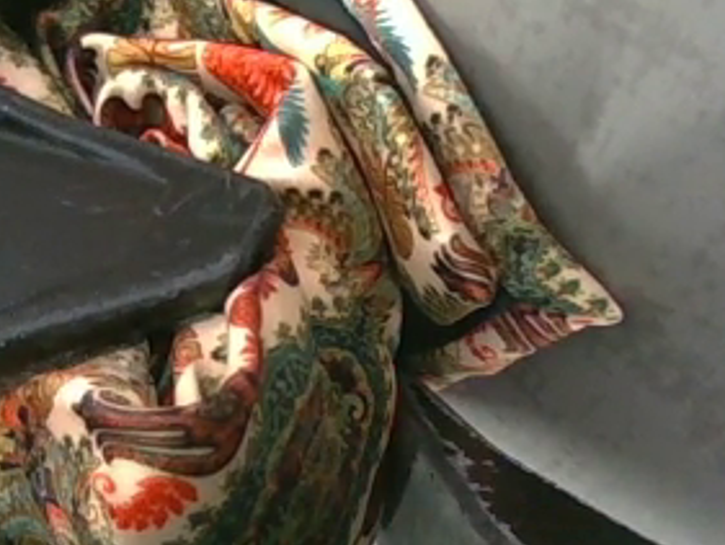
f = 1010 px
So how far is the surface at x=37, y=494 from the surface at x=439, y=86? roughly 0.057 m
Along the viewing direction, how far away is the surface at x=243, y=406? roughly 0.095 m
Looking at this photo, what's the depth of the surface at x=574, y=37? roughly 0.089 m
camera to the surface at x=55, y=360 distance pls roughly 0.095 m
